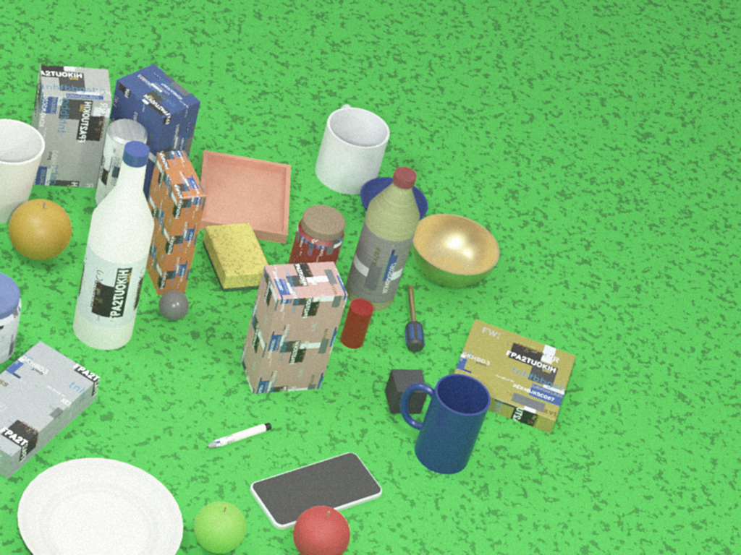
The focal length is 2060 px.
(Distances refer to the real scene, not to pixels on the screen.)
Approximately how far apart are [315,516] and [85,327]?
41.1 centimetres

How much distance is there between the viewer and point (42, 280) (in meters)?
2.67

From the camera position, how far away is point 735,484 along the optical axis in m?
2.68

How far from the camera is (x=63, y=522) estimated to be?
7.818ft

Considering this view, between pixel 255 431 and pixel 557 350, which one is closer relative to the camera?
pixel 255 431

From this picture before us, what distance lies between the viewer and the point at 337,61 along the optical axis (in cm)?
317.1

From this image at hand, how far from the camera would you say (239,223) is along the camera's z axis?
2838 mm

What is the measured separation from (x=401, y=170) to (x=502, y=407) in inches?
13.13

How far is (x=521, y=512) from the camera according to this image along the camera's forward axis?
2561mm

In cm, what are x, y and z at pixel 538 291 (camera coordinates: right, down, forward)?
(23.4, 2.0, 287.8)

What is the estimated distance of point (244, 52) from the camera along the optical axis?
3.13 m

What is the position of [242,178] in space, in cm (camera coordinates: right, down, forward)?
(-18.1, -13.9, 291.0)

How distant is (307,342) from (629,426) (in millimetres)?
460

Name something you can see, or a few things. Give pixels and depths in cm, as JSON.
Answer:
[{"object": "bottle", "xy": [384, 242], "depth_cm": 269.0}, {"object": "mug", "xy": [351, 149], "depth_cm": 288.8}]

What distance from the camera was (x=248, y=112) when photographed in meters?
3.03

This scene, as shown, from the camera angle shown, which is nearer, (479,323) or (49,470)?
(49,470)

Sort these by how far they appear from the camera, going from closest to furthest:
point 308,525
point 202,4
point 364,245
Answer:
point 308,525 < point 364,245 < point 202,4

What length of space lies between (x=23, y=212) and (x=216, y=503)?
51.3cm
